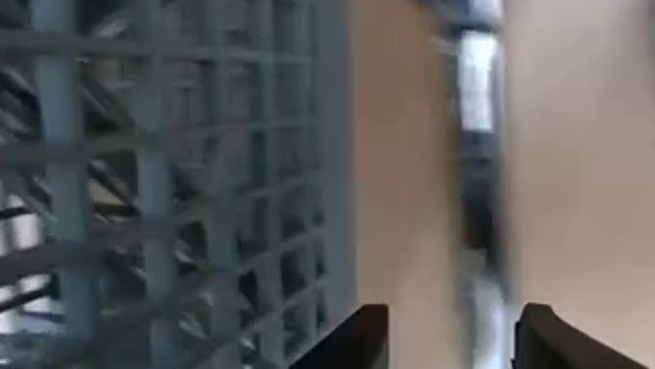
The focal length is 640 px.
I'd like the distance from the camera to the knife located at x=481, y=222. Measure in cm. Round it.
14cm
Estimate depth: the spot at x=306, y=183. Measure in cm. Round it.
14cm
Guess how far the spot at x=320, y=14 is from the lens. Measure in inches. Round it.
6in
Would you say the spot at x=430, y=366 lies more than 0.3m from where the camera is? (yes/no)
No
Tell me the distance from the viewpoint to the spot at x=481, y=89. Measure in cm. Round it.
14cm
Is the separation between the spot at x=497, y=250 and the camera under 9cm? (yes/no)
No
